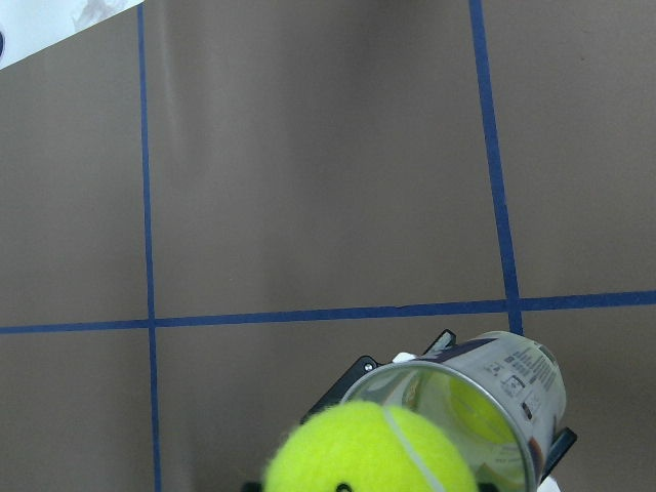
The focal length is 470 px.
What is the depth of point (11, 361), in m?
0.679
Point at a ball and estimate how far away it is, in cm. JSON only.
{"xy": [368, 454], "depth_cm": 12.4}
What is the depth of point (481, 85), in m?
0.400
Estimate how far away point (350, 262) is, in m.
0.447
